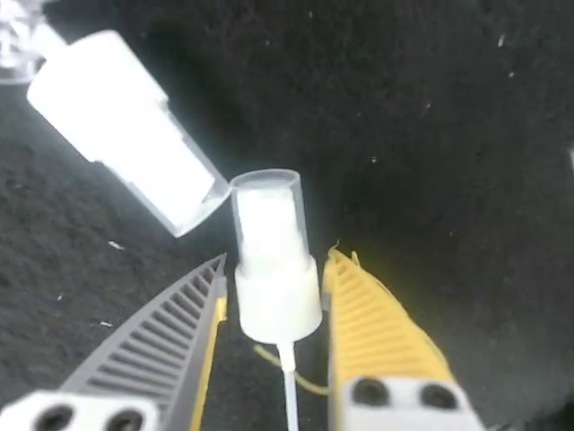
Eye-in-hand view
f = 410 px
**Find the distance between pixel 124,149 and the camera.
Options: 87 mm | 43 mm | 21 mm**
87 mm

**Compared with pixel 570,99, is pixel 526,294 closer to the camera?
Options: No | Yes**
No

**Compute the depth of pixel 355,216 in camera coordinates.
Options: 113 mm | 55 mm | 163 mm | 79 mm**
113 mm

